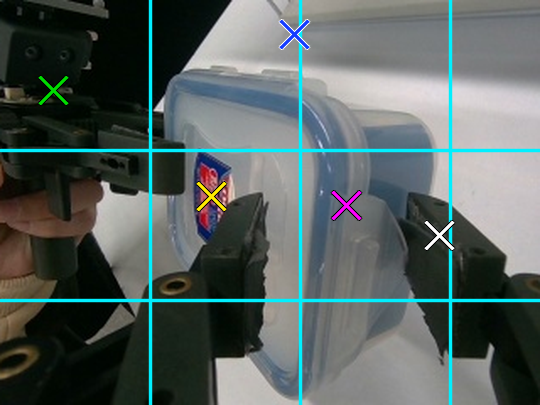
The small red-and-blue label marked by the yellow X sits 14.1 cm from the camera.
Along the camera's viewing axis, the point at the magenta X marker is 7.8 cm out.
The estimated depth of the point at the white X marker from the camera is 7.7 cm.
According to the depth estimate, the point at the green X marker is 21.5 cm from the camera.
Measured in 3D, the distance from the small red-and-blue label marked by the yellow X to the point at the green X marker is 13.7 cm.
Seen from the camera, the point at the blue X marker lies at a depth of 34.2 cm.
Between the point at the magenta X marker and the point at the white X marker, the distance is 2.1 cm.
